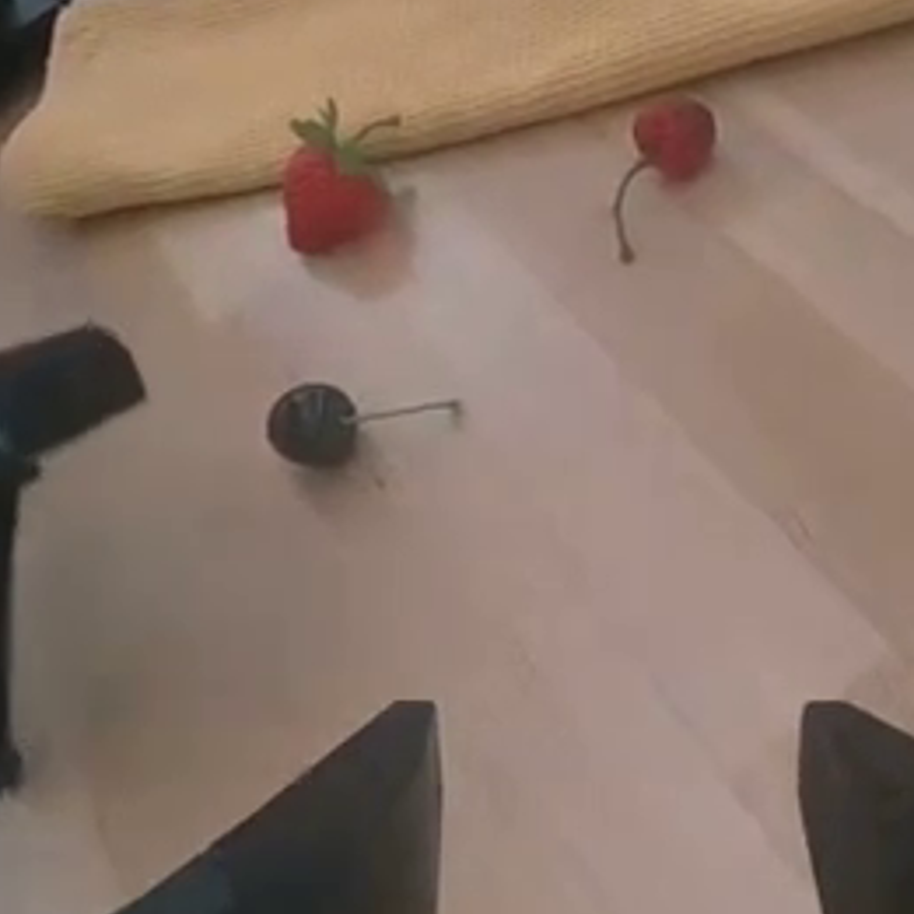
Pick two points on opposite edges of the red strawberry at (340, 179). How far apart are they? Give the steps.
Real span ~ 3.2 cm
Opposite edges: (286, 175), (383, 183)
Span in pixels = sqrt((383 - 286)**2 + (183 - 175)**2) = 97 px
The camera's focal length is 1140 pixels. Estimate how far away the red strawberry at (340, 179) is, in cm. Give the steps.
Depth = focal length * real span / span in pixels = 1140 * 3.2 / 97 = 37.6 cm
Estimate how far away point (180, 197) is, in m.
0.430
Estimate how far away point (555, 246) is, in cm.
35.5
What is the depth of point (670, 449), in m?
0.301
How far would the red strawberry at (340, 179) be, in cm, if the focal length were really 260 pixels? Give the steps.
Depth = focal length * real span / span in pixels = 260 * 3.2 / 97 = 8.6 cm
